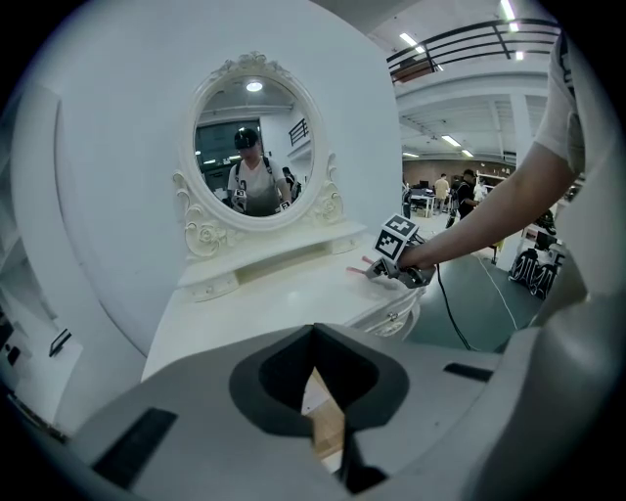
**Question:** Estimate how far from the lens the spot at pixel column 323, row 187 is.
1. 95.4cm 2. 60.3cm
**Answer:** 2. 60.3cm

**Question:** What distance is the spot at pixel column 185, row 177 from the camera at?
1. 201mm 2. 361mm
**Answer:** 2. 361mm

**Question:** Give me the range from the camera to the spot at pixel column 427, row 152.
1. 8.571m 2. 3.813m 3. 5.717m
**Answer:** 2. 3.813m

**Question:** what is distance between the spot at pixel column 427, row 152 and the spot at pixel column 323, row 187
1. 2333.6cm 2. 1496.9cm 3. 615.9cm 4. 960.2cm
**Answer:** 3. 615.9cm

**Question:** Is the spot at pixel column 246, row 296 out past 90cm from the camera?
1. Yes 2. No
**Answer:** 2. No

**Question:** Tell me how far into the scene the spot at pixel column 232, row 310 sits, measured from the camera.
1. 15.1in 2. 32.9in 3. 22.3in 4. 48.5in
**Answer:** 1. 15.1in

